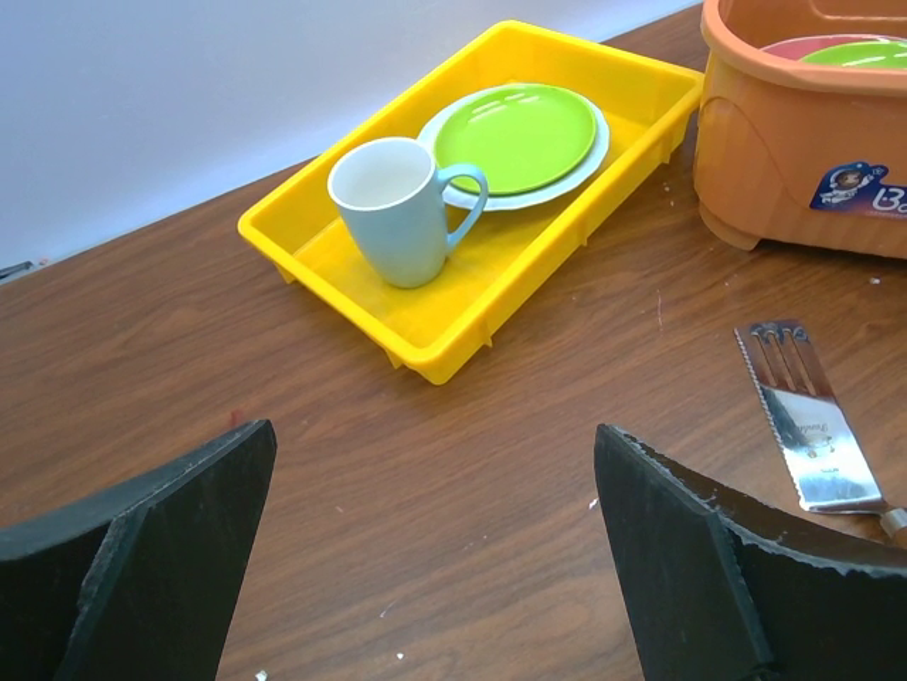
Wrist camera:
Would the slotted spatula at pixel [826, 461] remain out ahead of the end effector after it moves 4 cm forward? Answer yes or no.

yes

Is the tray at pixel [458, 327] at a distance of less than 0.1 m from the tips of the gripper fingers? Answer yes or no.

no

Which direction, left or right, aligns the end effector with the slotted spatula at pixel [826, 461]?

From what I can see, right.

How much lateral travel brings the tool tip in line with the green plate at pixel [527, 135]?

About 7.1 cm right, I think.

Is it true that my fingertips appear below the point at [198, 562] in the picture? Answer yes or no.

No.

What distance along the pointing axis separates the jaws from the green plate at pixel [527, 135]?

Roughly 40.2 cm.

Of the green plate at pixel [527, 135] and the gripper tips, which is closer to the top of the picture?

The green plate at pixel [527, 135] is nearer the top of the picture than the gripper tips.

